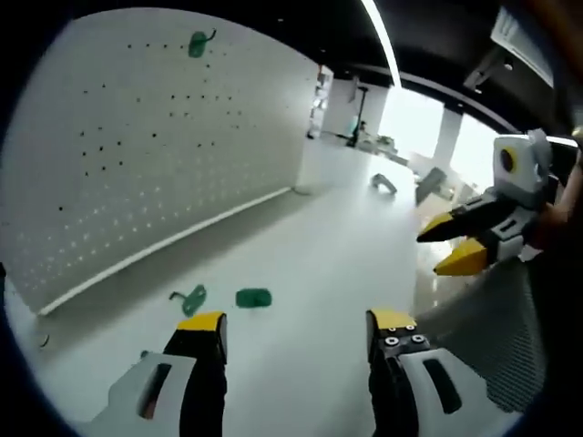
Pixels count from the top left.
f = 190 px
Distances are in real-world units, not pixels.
Please give distance of the point at x=408, y=313 from the point at x=228, y=302. Roughly is fine.
Answer:
26 cm
What's the distance to the green plate near x=253, y=298 from the camera position? Roughly is fine.
Answer:
22 cm
Estimate the distance from the camera to the upright white pegboard near x=137, y=155. Roughly is fine.
Answer:
18 cm
Where along the depth axis is the green hook near x=190, y=299, counting from the camera? Roughly is fine.
Answer:
19 cm
Estimate the camera's range to the point at x=408, y=313. Roughly is fine.
Answer:
23 cm
Estimate the distance from the camera to the point at x=307, y=259. Roughly is fine.
Answer:
31 cm
Which one's nearer, the point at x=213, y=79 or the point at x=304, y=362?
Answer:
the point at x=304, y=362
How far does the camera sit from the point at x=256, y=321? Roughly is fine.
Answer:
20 cm
